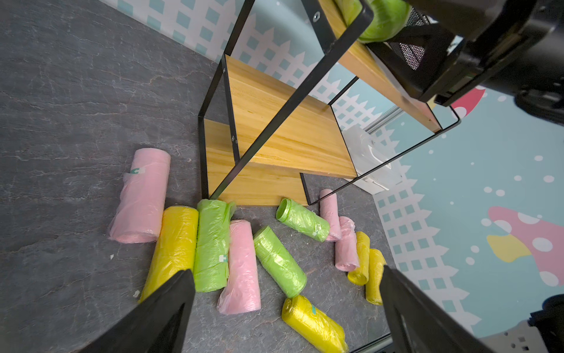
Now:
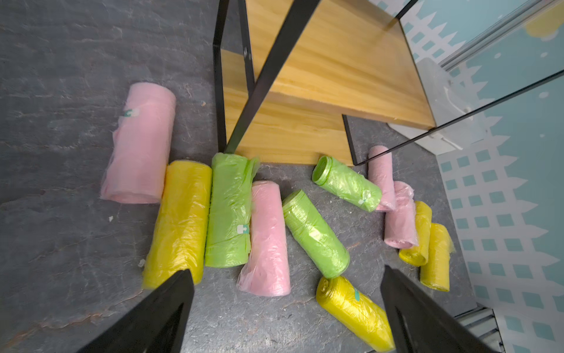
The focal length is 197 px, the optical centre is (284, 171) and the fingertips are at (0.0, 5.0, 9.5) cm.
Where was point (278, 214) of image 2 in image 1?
[250, 245]
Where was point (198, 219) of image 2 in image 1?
[188, 251]
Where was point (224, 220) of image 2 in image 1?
[208, 251]
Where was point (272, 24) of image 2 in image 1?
[249, 119]
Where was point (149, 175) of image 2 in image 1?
[151, 218]
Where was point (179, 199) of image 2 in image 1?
[173, 236]
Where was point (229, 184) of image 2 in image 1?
[213, 223]
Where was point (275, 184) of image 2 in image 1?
[247, 222]
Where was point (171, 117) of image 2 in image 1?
[167, 172]
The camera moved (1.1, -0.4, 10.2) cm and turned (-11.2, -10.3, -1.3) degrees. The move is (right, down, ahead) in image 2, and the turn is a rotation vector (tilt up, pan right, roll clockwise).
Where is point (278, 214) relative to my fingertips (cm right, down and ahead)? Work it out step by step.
Same point in image 1: (250, 245)
Lens distortion: small, but non-square pixels can throw off triangulation
Depth by eye: about 27.7 cm
Right of the camera: about -0.8 cm
Down from the camera: about 5.7 cm
Offset = (right, down, depth) - fingertips = (-0.8, 5.7, 27.7) - (0.0, 5.0, 9.5) = (-0.8, 0.7, 18.2) cm
Would the fingertips close on that exact spot? no
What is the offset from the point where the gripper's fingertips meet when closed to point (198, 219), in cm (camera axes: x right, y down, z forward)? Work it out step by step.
Same point in image 1: (188, 251)
Lens distortion: small
With the camera's turn undone = (188, 251) rotated by (11.2, 10.3, 1.3) degrees = (231, 204)
Shift in x = 231 - 198 = 33 px
Pixels from centre = 231 - 284 = -53 px
Depth = (focal length * move right - pixels from centre * move ahead) / shift = (197 * 1.1 - (-53) * 10.2) / 33 = (216.7 - (-540.6)) / 33 = 757.3 / 33 = 22.9 cm
Right of the camera: about -10.1 cm
Down from the camera: about 5.2 cm
Offset = (right, down, depth) - fingertips = (-10.1, 5.2, 22.9) - (0.0, 5.0, 9.5) = (-10.1, 0.2, 13.4) cm
Would the fingertips close on that exact spot? no
